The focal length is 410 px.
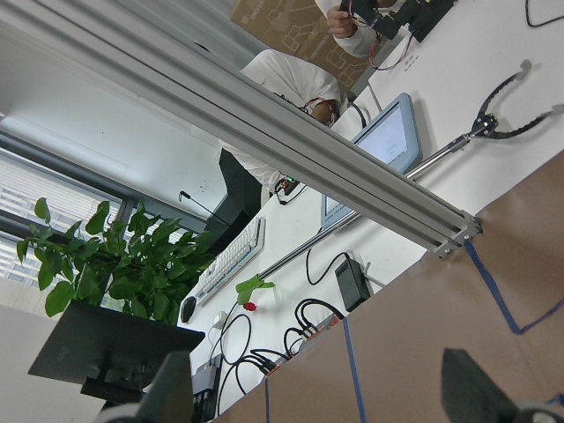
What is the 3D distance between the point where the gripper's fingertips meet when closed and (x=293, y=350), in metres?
0.701

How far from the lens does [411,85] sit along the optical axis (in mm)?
937

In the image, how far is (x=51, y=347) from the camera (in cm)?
99.5

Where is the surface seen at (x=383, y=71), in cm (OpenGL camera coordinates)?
(26.2, 36.6, -107.4)

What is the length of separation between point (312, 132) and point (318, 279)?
562 millimetres

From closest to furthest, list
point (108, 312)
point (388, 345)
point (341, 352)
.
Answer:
point (388, 345) < point (341, 352) < point (108, 312)

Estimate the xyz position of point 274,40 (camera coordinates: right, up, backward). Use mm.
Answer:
(-62, 1134, -2709)

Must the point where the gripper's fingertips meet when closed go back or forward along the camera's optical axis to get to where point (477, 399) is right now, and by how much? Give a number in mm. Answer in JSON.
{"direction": "back", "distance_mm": 43}

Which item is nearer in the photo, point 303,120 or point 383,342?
point 303,120

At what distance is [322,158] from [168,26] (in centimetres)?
19.2

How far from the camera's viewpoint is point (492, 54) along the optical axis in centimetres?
75.4

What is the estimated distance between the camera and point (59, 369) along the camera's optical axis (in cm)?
107.6

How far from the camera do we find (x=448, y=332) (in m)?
0.503

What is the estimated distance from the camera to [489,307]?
18.51 inches

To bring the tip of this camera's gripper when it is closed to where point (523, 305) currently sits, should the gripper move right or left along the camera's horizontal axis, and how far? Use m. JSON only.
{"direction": "right", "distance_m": 0.246}

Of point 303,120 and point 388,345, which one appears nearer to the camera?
point 303,120

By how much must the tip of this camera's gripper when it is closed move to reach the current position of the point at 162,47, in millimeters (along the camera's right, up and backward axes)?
(-117, 200, -196)

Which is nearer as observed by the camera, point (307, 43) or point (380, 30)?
point (380, 30)

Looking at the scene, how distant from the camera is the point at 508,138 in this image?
2.108 feet

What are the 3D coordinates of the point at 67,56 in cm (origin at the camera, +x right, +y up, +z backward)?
(-18.4, 13.1, -34.6)

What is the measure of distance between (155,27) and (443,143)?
1.912 feet

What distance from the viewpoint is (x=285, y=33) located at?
269.7 centimetres

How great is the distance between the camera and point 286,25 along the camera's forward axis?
2667 mm

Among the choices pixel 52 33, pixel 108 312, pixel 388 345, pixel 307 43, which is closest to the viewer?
pixel 52 33

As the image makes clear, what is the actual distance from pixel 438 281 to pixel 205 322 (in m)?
1.022

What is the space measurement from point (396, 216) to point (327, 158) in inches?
4.88

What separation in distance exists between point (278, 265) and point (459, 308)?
0.515 metres
